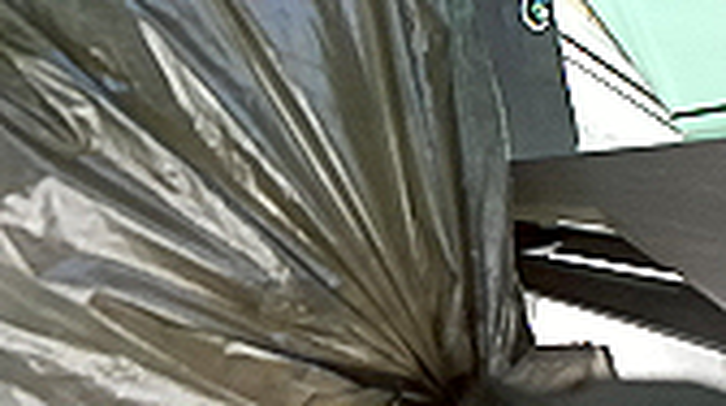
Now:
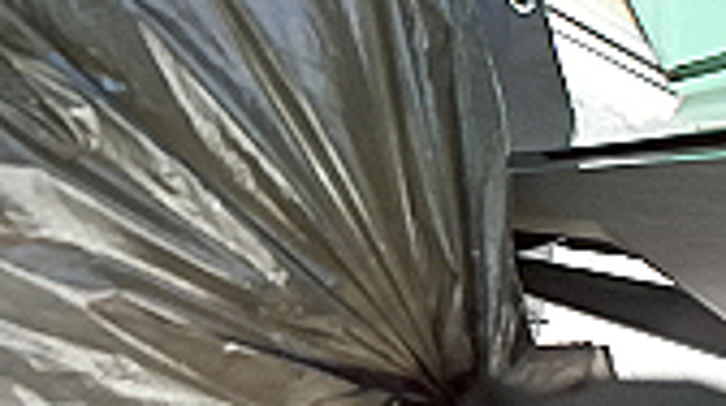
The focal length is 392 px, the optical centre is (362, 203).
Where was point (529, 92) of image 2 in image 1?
[534, 110]
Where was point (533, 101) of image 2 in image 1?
[538, 119]
